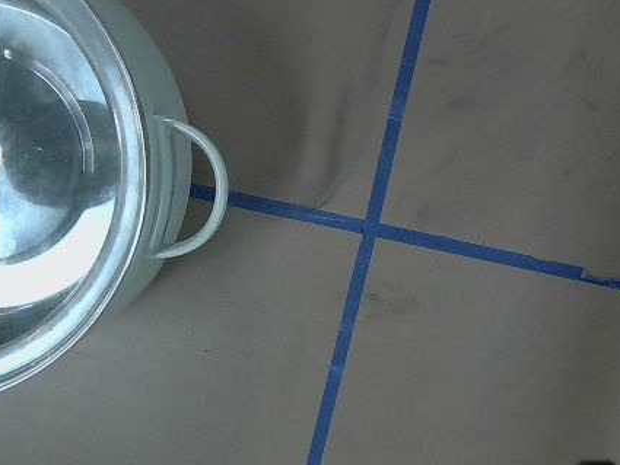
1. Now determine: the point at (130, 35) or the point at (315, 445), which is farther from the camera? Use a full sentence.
Of the pair the point at (130, 35) and the point at (315, 445), the one farther out is the point at (315, 445).
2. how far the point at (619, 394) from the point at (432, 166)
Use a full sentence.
The real-world distance between the point at (619, 394) and the point at (432, 166) is approximately 21.5 cm.
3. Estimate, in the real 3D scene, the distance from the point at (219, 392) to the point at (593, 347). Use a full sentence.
A straight line from the point at (219, 392) to the point at (593, 347) would be 26.7 cm long.
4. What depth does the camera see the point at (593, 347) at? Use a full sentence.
From where the picture was taken, the point at (593, 347) is about 47.7 cm away.
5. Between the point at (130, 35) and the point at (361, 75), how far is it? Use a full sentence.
distance from the point at (361, 75) to the point at (130, 35) is roughly 16.2 cm
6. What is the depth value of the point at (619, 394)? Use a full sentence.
Seen from the camera, the point at (619, 394) lies at a depth of 48.2 cm.
